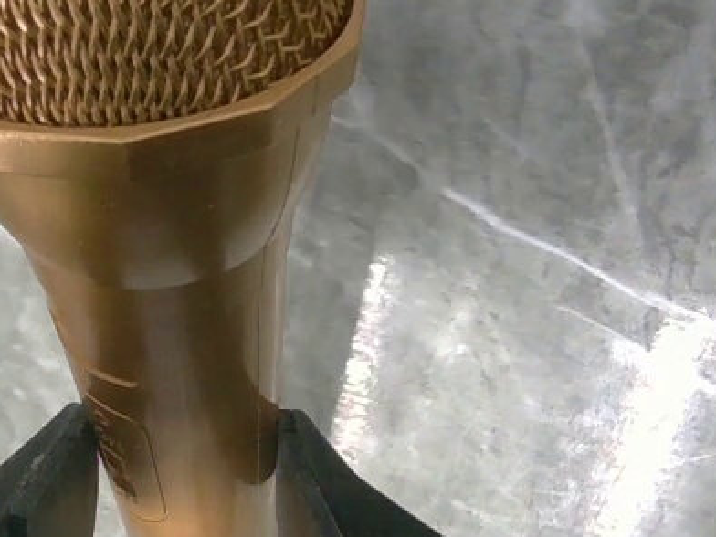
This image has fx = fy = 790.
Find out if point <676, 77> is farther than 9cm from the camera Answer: yes
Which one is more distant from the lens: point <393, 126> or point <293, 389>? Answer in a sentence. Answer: Of point <393, 126> and point <293, 389>, the camera is farther from point <293, 389>.
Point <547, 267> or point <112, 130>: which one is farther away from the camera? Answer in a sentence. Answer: Looking at point <547, 267> and point <112, 130>, the one further back is point <547, 267>.
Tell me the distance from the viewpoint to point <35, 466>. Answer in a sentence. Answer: The distance between the lens and point <35, 466> is 9.9cm.
